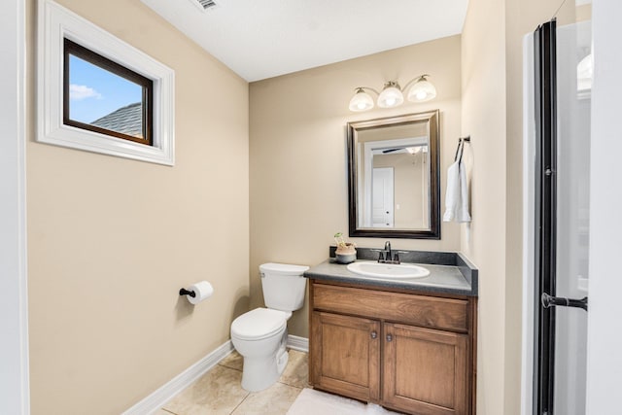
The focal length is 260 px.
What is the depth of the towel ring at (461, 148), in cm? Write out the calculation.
Opposite edges: (470, 135), (454, 161)
Real size: about 19.0 cm
Size in the image = sqrt((470 - 454)^2 + (161 - 135)^2) = 31 px
Distance = focal length * real size / size in the image = 260 * 19.0 / 31 = 159.4 cm
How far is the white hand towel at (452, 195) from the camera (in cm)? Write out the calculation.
Opposite edges: (455, 161), (450, 221)
Real size: about 37.0 cm
Size in the image = sqrt((455 - 450)^2 + (221 - 161)^2) = 60 px
Distance = focal length * real size / size in the image = 260 * 37.0 / 60 = 160.3 cm
